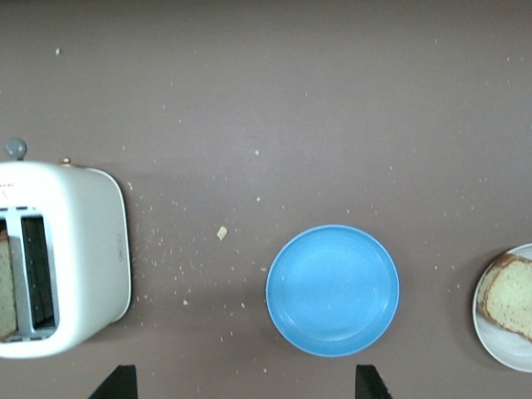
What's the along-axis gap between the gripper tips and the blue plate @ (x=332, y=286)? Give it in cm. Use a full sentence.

The forward distance from the fingertips along the approach axis to the blue plate @ (x=332, y=286) is 39.8 cm.

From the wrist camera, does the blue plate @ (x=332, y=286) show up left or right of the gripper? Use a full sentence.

The lateral correction needed for the blue plate @ (x=332, y=286) is to the right.

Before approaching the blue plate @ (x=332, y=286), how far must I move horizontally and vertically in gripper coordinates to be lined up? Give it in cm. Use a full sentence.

To center the blue plate @ (x=332, y=286) on the tool axis, the gripper moves 10.3 cm to the right and 5.5 cm down.

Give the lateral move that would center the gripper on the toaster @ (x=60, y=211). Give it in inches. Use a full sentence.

Seen from the wrist camera, the toaster @ (x=60, y=211) is offset from the fingertips by 8.6 in to the left.

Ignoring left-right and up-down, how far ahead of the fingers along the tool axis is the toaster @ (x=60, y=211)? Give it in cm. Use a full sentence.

Counting only the direction the gripper points, the toaster @ (x=60, y=211) is ahead of the jaw tips by 24.3 cm.

